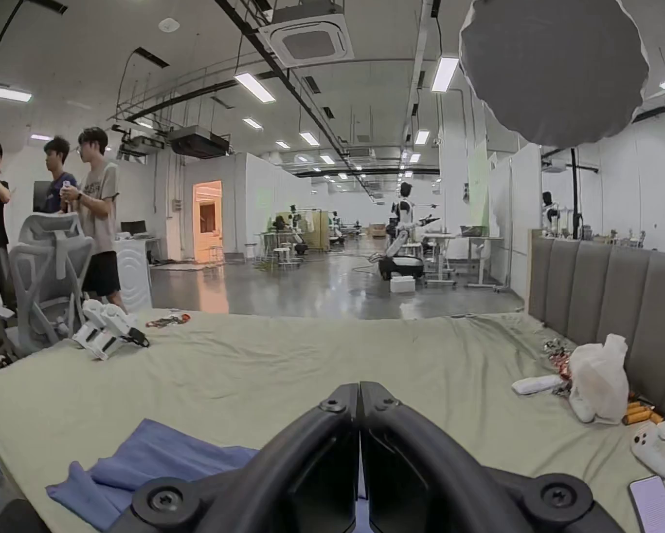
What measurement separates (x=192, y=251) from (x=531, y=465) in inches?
323.72

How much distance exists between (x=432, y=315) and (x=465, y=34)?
7.774ft

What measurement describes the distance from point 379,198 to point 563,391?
7.272 m

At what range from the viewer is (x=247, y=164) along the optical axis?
22.806 feet

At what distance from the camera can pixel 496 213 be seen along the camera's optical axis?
11.609 ft

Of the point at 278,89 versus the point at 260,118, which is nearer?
the point at 278,89

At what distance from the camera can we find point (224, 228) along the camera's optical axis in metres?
7.251

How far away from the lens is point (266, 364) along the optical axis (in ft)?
2.581

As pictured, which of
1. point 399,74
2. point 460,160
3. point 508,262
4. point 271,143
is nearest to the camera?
point 508,262

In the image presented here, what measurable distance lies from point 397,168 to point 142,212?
7.258 metres

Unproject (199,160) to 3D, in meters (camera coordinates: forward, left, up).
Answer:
(7.186, 3.961, 3.055)

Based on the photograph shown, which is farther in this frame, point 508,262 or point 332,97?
point 332,97

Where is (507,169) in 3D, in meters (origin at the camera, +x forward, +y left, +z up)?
(3.013, -2.283, 1.295)

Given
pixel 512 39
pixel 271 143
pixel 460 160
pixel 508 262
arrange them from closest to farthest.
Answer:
pixel 512 39
pixel 508 262
pixel 460 160
pixel 271 143

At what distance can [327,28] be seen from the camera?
2.496m

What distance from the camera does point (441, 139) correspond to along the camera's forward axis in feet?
17.961

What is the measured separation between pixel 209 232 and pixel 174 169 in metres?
2.159

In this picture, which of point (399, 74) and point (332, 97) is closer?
point (399, 74)

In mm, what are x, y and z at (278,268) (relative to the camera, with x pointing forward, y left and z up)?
(5812, 1137, -46)

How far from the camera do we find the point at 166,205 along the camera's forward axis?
676.4 centimetres

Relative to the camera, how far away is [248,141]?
754.4cm

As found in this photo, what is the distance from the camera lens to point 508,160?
2.964m

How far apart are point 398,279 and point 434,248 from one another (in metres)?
1.394
